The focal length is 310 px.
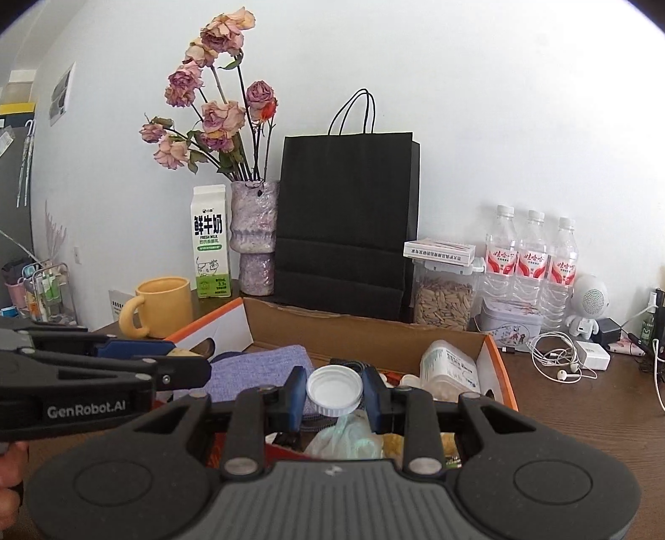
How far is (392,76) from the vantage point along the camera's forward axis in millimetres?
550

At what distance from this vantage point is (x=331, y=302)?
576 millimetres

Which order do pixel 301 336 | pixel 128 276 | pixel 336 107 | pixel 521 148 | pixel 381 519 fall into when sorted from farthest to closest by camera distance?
1. pixel 128 276
2. pixel 336 107
3. pixel 521 148
4. pixel 301 336
5. pixel 381 519

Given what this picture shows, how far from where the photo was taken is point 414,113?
0.553 metres

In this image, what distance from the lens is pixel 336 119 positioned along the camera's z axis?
24.08 inches

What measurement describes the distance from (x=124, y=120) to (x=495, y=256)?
1281mm

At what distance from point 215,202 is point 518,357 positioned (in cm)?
61.5

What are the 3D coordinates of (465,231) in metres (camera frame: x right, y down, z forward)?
(0.254, -0.078, 0.565)

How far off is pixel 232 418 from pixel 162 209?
0.983 meters

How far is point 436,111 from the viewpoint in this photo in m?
0.536

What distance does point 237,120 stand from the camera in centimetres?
50.5

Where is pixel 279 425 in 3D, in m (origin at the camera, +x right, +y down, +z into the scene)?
(-0.017, 0.048, 0.089)

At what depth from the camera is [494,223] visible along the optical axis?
0.531m

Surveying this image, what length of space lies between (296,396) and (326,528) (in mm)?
66

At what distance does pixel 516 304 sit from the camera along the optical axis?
0.471m

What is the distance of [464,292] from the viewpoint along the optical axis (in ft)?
1.566

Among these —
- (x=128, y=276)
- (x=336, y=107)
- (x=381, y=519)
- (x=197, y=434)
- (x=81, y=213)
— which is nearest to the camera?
(x=381, y=519)

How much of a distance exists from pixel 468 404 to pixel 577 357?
0.463 m

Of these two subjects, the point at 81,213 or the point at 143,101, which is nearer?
the point at 143,101

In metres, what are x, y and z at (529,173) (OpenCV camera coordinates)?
(0.369, -0.193, 0.490)

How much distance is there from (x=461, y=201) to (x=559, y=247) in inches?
8.21

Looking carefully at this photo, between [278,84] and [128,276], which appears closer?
[278,84]

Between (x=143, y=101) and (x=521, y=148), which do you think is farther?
(x=143, y=101)
